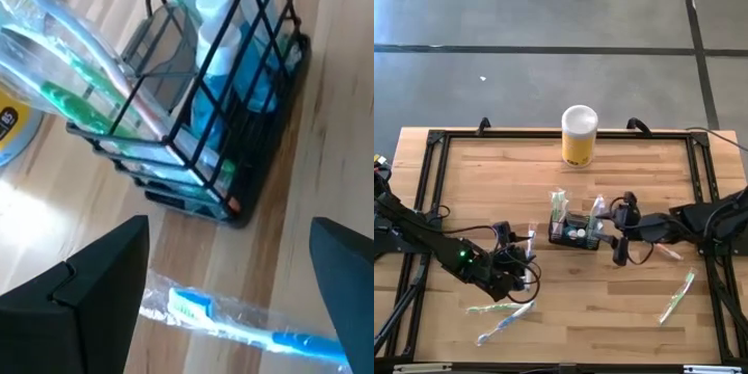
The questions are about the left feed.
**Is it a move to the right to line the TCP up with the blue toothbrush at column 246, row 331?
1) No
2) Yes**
2) Yes

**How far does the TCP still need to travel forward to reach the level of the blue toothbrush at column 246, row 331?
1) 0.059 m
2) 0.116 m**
1) 0.059 m

